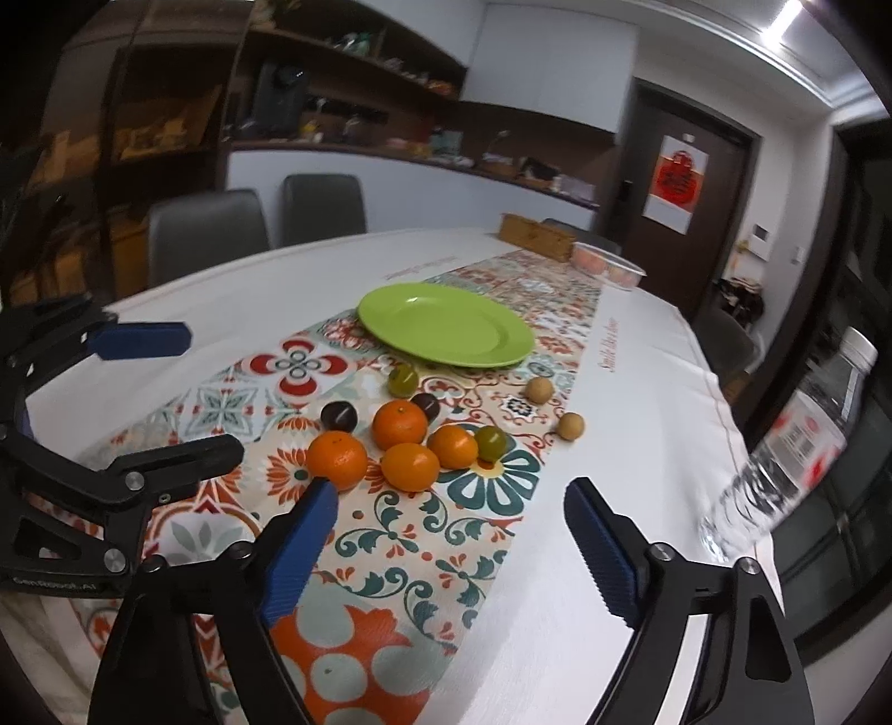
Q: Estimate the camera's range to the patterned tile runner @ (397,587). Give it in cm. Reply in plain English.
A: Depth: 16.6cm.
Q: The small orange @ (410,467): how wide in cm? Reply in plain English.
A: The small orange @ (410,467): about 3.7cm.
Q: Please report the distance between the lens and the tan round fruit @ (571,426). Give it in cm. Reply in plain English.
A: Its depth is about 29.3cm.
